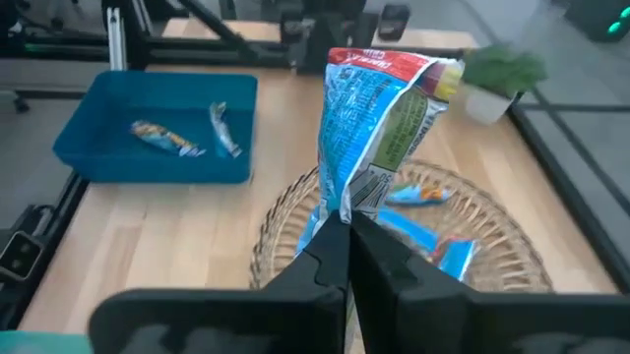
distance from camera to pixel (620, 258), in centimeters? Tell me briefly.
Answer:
The distance between the lens and pixel (620, 258) is 42 cm.
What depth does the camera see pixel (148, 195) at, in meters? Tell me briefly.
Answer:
The camera is separated from pixel (148, 195) by 0.45 m.
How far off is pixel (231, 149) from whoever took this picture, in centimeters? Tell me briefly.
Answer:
The distance between the lens and pixel (231, 149) is 49 cm.
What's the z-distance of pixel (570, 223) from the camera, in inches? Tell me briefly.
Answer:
Seen from the camera, pixel (570, 223) lies at a depth of 18 in.
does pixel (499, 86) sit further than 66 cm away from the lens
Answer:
No.
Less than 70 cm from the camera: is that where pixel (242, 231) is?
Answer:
Yes.
